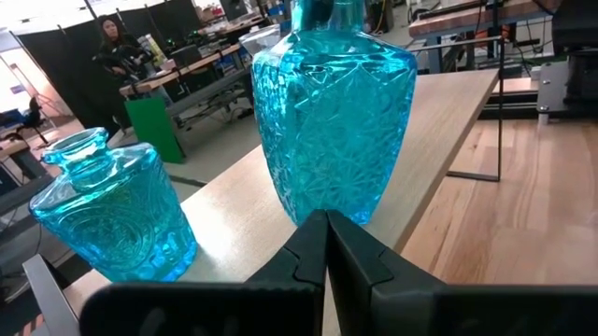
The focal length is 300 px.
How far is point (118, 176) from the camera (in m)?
0.16
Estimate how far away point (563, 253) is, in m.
0.28
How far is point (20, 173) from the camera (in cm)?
234.6
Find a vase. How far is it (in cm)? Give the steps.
Location: (106, 206)
Endpoints: (50, 146), (190, 263)
Span in the image = √((190 - 50)² + (263 - 146)²) = 182 px
Actual span ≈ 10.1 cm
Distance = focal length × actual span / span in the image = 300 × 10.1 / 182 = 16.6 cm
